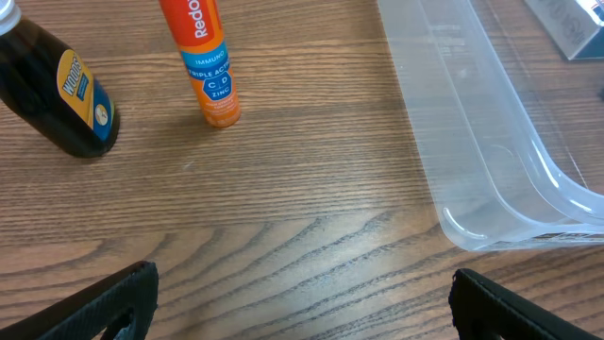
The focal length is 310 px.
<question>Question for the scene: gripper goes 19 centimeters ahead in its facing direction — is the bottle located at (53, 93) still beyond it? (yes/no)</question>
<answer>no</answer>
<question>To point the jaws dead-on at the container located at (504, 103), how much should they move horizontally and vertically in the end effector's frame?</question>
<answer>9.3 centimeters to the right, 3.9 centimeters up</answer>
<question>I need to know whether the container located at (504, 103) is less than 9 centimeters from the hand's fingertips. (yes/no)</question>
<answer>no</answer>
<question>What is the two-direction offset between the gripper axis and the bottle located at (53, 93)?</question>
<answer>13.5 centimeters to the left, 3.7 centimeters up</answer>
